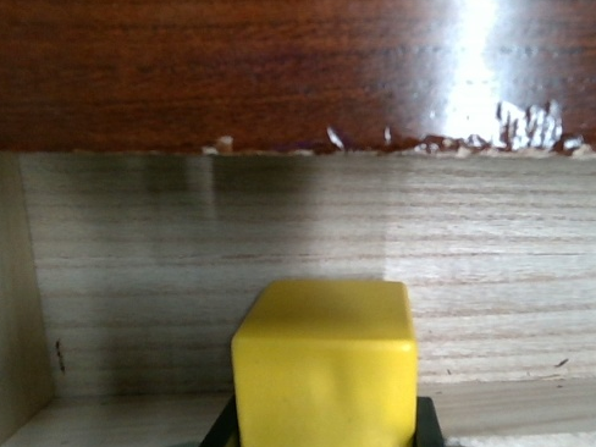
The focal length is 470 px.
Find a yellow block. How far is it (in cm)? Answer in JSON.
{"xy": [323, 347], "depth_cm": 12.7}
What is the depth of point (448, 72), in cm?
9.0
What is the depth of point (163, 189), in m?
0.18
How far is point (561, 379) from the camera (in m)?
0.21
